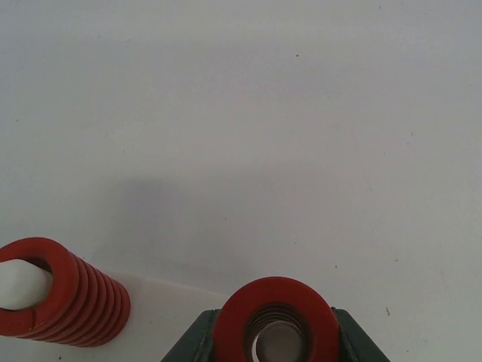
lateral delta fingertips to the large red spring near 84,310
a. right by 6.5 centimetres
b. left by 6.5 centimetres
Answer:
b. left by 6.5 centimetres
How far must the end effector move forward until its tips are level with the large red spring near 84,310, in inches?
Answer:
0.6 inches
